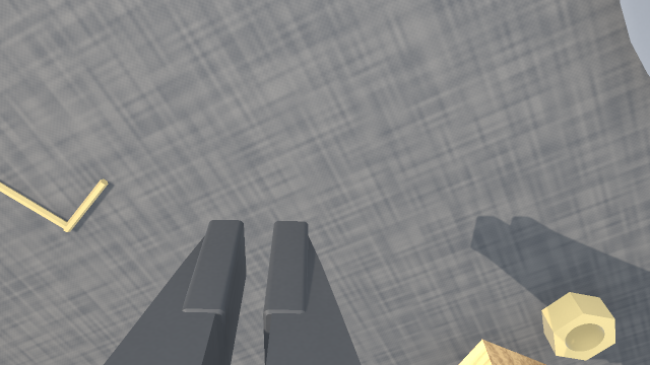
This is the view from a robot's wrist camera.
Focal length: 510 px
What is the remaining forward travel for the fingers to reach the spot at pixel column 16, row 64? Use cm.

For the fingertips to be even with the spot at pixel column 16, row 64, the arm must advance 8.2 centimeters.

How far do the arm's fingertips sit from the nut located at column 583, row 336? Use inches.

Measured from the fingertips, the nut located at column 583, row 336 is 7.4 inches away.

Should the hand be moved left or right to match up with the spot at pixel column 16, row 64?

Compared with the jaws, the spot at pixel column 16, row 64 is off to the left.

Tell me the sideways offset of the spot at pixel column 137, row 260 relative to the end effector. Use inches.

The horizontal offset in the image from the tool tip to the spot at pixel column 137, row 260 is 2.5 inches left.

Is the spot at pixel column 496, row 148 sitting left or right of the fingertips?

To grasp the spot at pixel column 496, row 148, the jaws have to slide right.

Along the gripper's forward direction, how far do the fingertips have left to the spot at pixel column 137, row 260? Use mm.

Counting only the direction the gripper points, the spot at pixel column 137, row 260 is ahead of the jaw tips by 82 millimeters.

